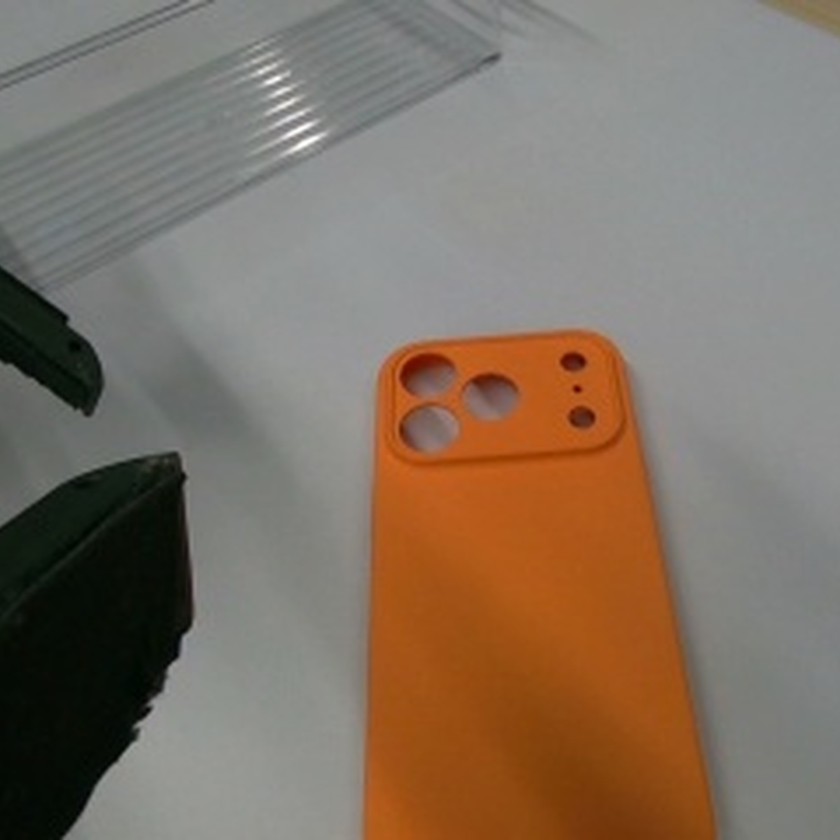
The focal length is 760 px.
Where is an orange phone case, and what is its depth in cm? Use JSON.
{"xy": [530, 743], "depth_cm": 16.9}
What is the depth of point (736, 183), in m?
0.288
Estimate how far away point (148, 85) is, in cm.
36.2
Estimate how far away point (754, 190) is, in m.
0.286
